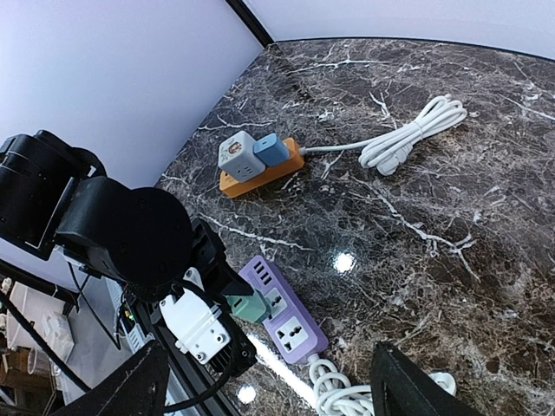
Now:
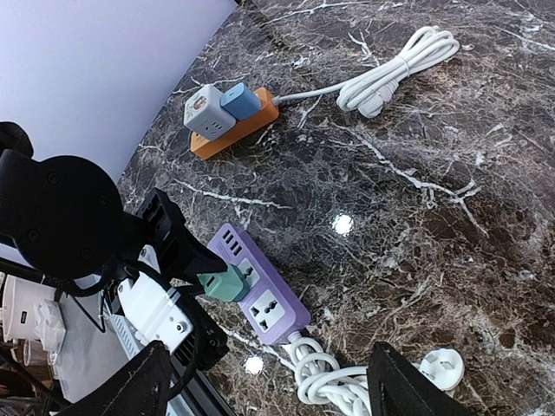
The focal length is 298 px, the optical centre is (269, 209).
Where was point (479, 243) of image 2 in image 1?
[472, 287]
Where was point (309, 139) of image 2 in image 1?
[331, 189]
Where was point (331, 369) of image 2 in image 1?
[344, 387]
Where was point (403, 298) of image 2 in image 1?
[407, 331]
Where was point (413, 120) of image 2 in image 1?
[423, 180]
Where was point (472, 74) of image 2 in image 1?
[476, 139]
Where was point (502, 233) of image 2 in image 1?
[492, 279]
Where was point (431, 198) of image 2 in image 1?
[434, 248]
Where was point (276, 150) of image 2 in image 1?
[300, 197]
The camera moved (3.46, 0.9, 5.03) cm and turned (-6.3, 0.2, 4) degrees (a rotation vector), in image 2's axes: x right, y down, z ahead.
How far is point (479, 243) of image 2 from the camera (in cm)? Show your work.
Match in image 1: (472, 287)
Lens distortion: too large to triangulate
Depth by eye ≈ 21.9 cm
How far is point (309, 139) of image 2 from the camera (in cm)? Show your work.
Match in image 1: (331, 189)
Lens distortion: small
Without the rotation = (331, 189) rotated by (6.3, -0.2, -4) degrees = (328, 151)
Parallax in x = 328 − 309 = 19 px
Pixels from centre = 328 − 269 = 59 px
Depth = (focal length × move right − pixels from centre × move ahead) ÷ parallax = (298 × 3.46 − 59 × 5.03) ÷ 19 = (1031.08 − 296.77) ÷ 19 = 734.31 ÷ 19 = 38.6 cm
